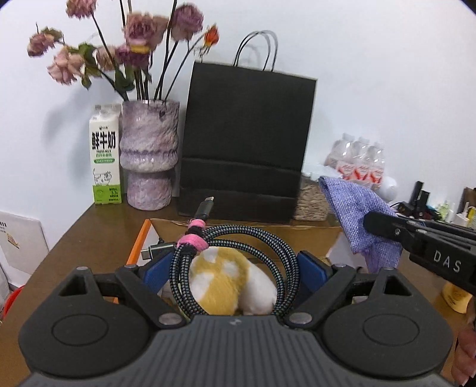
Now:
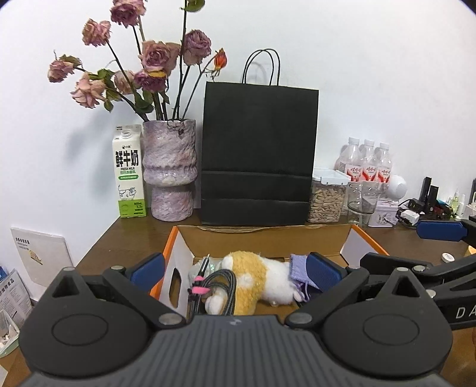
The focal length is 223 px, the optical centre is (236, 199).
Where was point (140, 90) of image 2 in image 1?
[122, 67]
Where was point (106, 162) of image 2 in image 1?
[82, 143]
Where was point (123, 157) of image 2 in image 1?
[100, 138]
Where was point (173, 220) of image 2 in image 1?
[149, 209]
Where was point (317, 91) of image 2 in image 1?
[314, 81]
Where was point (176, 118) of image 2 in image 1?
[158, 99]
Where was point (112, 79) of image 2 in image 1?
[94, 55]
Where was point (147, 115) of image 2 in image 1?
[128, 94]
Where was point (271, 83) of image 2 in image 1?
[265, 68]
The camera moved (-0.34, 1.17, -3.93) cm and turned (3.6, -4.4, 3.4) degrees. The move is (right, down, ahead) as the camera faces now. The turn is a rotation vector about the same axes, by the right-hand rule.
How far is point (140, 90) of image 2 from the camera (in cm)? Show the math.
Match in image 1: (122, 67)
Lens distortion: too large to triangulate
Depth: about 44.4 cm
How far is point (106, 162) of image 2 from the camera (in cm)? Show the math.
Match in image 1: (82, 143)
Lens distortion: too large to triangulate
Depth: about 57.9 cm
